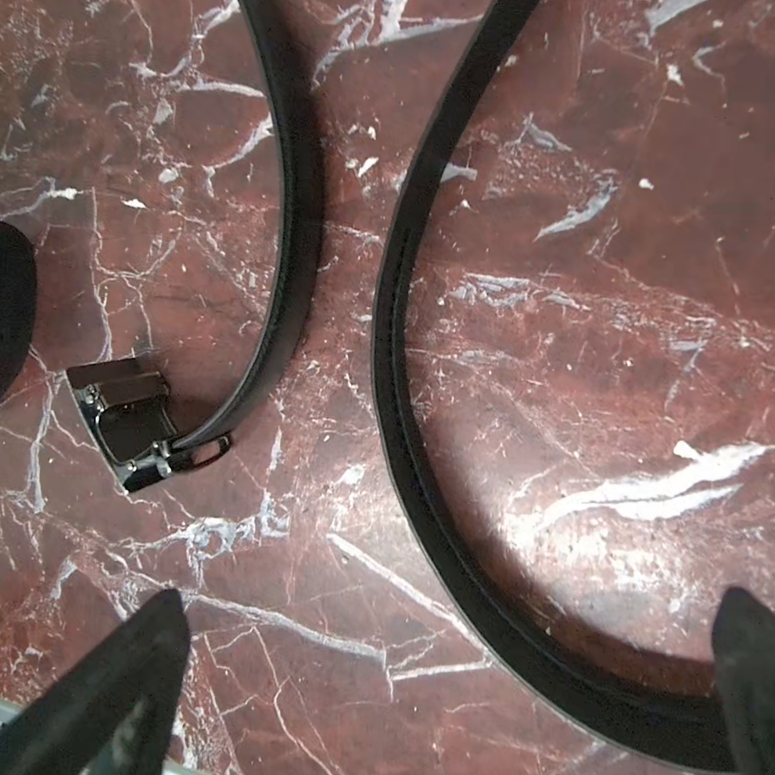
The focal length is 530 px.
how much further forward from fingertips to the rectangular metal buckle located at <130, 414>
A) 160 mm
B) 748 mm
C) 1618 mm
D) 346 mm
A) 160 mm
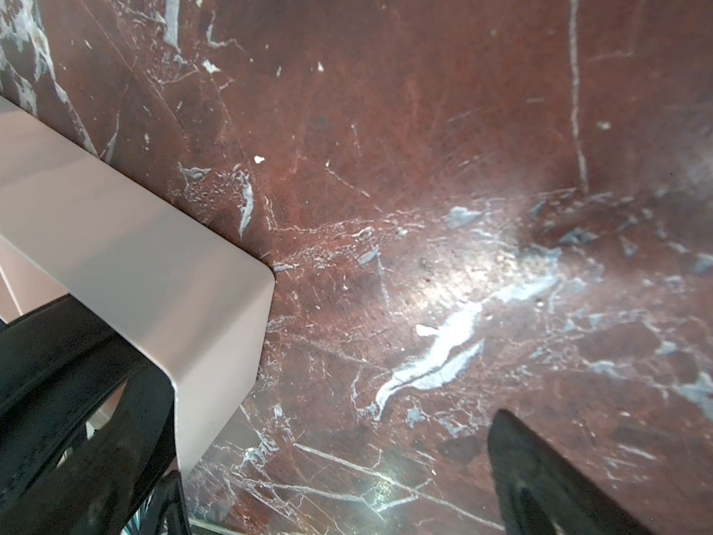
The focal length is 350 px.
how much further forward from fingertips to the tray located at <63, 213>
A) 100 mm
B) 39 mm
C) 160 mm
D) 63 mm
A) 100 mm
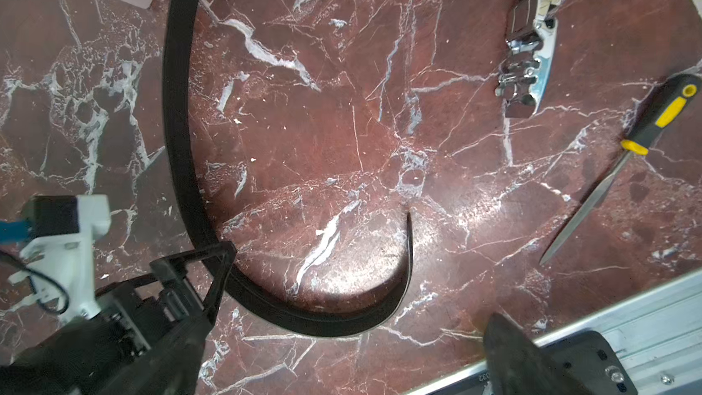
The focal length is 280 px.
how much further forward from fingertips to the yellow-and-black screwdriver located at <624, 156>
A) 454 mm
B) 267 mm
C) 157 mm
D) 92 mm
C) 157 mm
